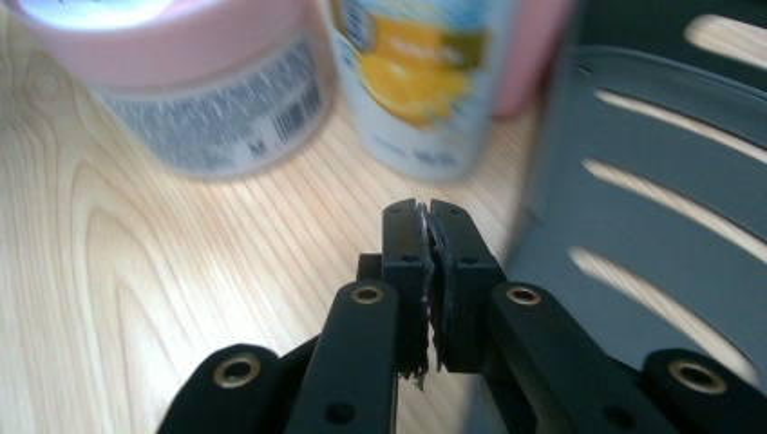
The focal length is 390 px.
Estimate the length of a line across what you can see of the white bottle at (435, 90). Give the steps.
Physical span ~ 5.3 cm
Opposite edges: (344, 90), (496, 90)
Span in the image = 496 - 344 = 152 px
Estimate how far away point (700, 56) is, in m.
0.168
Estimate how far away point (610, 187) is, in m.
0.149
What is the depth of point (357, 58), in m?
0.120
